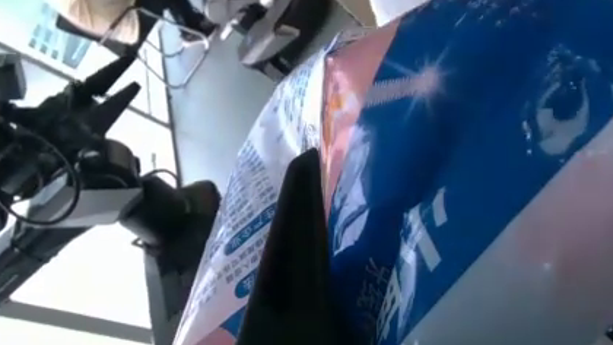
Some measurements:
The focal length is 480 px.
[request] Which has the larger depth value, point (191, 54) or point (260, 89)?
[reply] Point (191, 54).
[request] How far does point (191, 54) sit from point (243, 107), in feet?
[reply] Around 3.6 ft.
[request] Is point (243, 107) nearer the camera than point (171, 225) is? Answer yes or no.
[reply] No.
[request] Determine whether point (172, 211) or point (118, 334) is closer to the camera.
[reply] Point (172, 211).
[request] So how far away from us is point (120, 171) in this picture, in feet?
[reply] Around 2.0 ft.
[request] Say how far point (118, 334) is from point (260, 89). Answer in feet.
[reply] Around 4.5 ft.
